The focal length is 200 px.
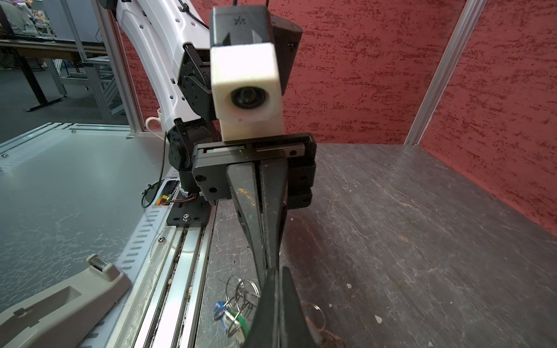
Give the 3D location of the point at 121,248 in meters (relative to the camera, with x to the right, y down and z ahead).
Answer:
(-0.244, 0.119, 0.310)

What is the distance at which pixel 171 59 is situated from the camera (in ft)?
0.94

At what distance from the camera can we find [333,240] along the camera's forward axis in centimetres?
35.8

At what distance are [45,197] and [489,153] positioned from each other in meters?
1.07

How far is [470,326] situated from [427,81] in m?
0.71

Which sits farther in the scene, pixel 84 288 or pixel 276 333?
pixel 84 288

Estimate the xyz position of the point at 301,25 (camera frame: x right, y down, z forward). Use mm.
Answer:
(76, -389, 568)

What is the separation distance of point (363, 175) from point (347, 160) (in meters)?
0.08

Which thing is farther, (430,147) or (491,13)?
(430,147)

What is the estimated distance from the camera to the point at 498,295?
29.8 cm

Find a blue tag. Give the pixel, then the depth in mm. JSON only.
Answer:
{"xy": [219, 311], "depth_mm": 252}

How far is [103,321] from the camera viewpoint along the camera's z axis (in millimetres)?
232

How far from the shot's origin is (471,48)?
598mm

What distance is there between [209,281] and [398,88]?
0.80 metres

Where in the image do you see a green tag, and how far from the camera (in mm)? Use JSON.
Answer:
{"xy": [241, 326], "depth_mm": 240}

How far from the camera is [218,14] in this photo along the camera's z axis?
0.10 metres

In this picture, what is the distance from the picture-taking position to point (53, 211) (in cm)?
35.5

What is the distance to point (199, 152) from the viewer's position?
153 millimetres

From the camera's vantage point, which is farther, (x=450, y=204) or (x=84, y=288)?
(x=450, y=204)
